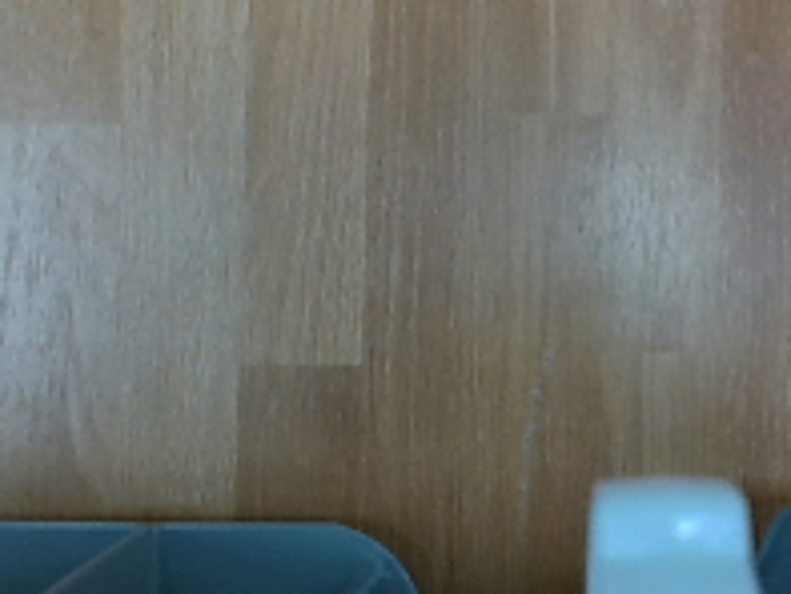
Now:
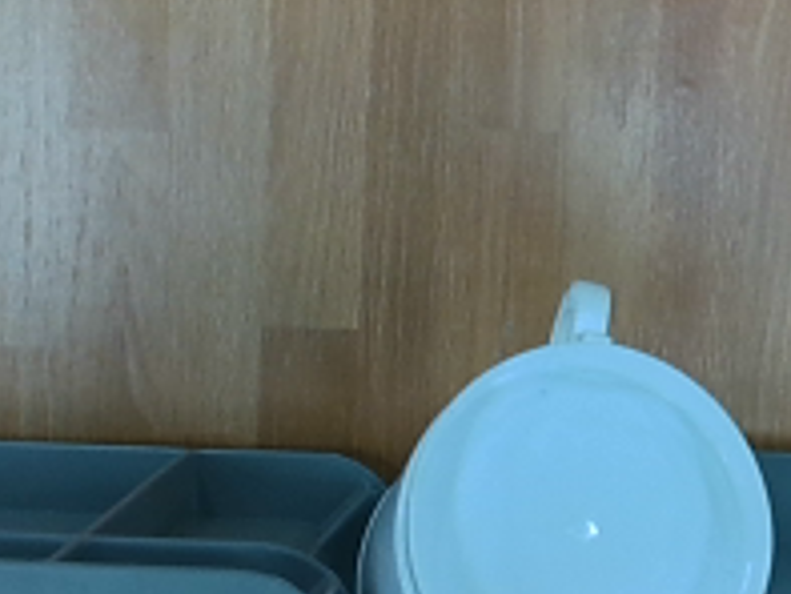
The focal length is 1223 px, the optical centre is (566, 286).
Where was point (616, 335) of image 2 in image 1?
[683, 365]
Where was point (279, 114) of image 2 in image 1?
[258, 100]
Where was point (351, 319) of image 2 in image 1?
[352, 352]
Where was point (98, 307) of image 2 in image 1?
[32, 345]
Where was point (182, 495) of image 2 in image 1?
[138, 581]
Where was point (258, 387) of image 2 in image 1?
[236, 441]
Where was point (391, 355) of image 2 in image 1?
[403, 396]
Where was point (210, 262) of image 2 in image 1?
[174, 286]
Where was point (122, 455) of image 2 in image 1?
[60, 532]
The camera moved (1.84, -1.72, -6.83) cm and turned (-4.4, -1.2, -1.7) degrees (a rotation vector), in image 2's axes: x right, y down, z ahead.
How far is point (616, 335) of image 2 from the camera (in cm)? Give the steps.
In image 1: (683, 365)
Lens distortion: small
Without the rotation = (683, 365) rotated by (4.4, 1.2, 1.7) degrees = (708, 275)
Parallax in x = 708 - 616 = 92 px
Pixels from centre = 708 - 566 = 142 px
Depth = (focal length * move right - pixels from centre * move ahead) / parallax = (1223 * 1.84 - 142 * (-6.83)) / 92 = (2250.32 - (-969.86)) / 92 = 3220.18 / 92 = 35.0 cm
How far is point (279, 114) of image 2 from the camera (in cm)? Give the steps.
In image 1: (258, 100)
Lens distortion: small
Without the rotation = (258, 100) rotated by (4.4, 1.2, 1.7) degrees = (288, -5)
Parallax in y = -5 - 114 = -119 px
Pixels from centre = -5 - 286 = -291 px
Depth = (focal length * move down - pixels from centre * move ahead) / parallax = (1223 * (-1.72) - (-291) * (-6.83)) / (-119) = (-2103.56 - 1987.53) / (-119) = -4091.09 / (-119) = 34.4 cm
